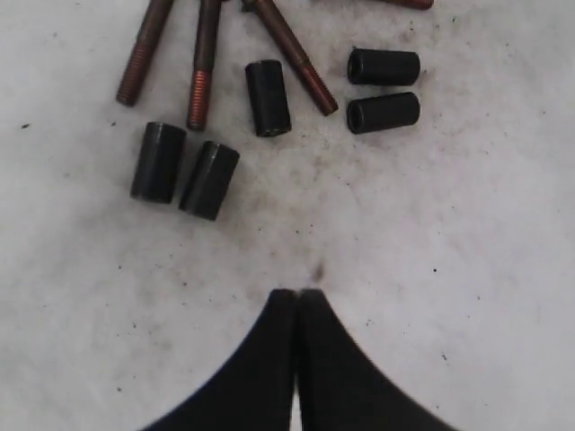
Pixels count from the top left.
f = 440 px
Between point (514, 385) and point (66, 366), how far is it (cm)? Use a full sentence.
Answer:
The segment joining point (66, 366) and point (514, 385) has a length of 23.5cm.
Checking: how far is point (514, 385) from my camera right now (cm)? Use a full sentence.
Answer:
In camera coordinates, point (514, 385) has a depth of 25.4cm.
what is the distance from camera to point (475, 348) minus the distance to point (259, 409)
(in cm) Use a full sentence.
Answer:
Point (475, 348) is farther from the camera than point (259, 409) by 18.4cm.
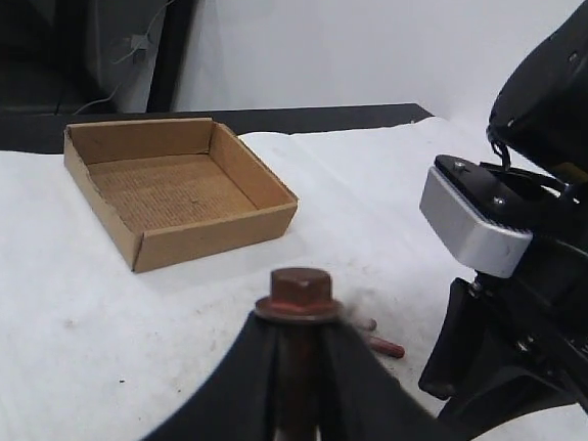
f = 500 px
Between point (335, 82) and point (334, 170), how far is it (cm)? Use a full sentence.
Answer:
The segment joining point (334, 170) and point (335, 82) has a length of 51.9cm.
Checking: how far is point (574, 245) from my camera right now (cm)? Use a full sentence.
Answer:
In camera coordinates, point (574, 245) has a depth of 21.9cm.
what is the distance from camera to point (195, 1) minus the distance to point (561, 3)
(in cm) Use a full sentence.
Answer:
Point (195, 1) is farther from the camera than point (561, 3) by 67.1cm.
